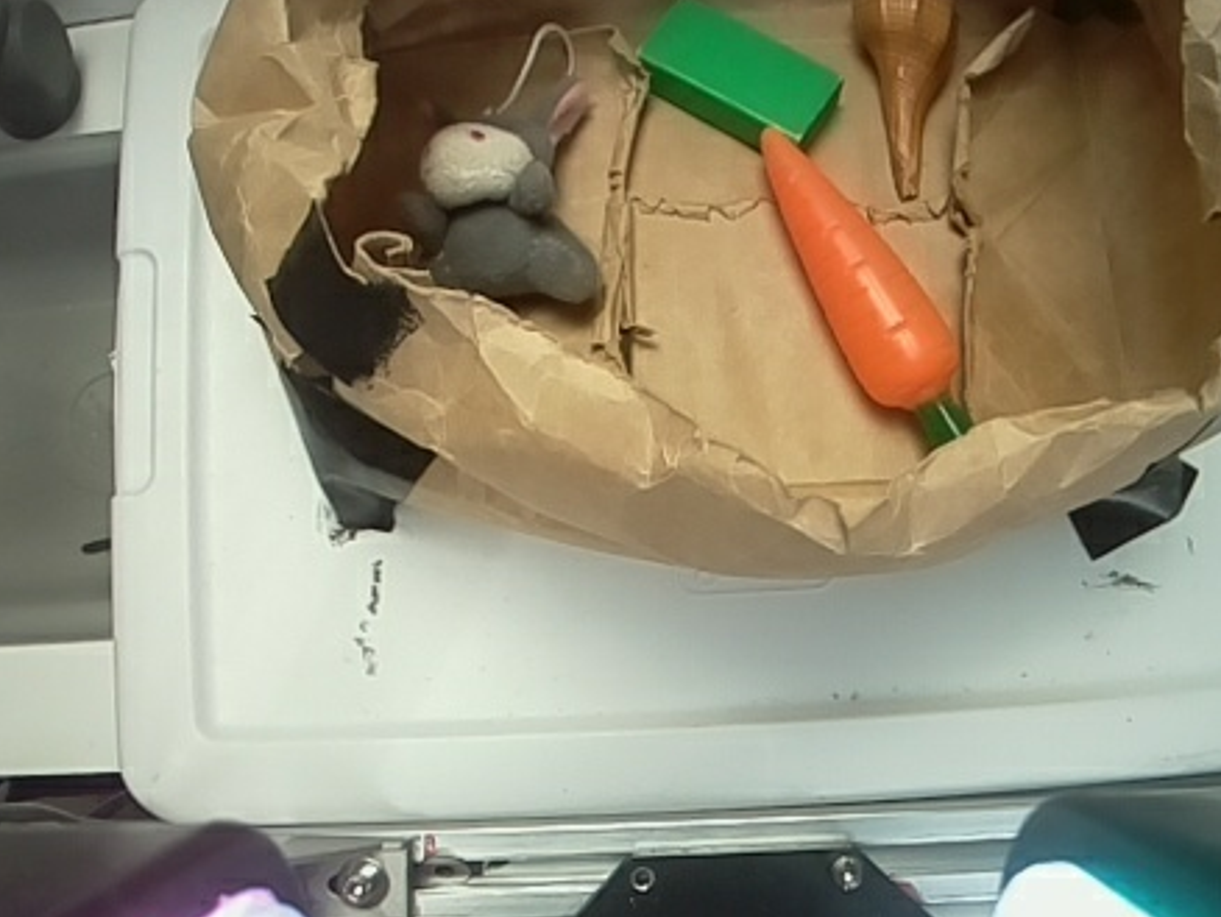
Q1. What is the maximum extent of the carrot in centimeters? Roughly is fine. If it isn't there, say "none".
A1. approximately 10cm

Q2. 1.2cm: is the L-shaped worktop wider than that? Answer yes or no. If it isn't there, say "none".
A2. none

Q3. white worktop visible? Answer yes or no.
A3. yes

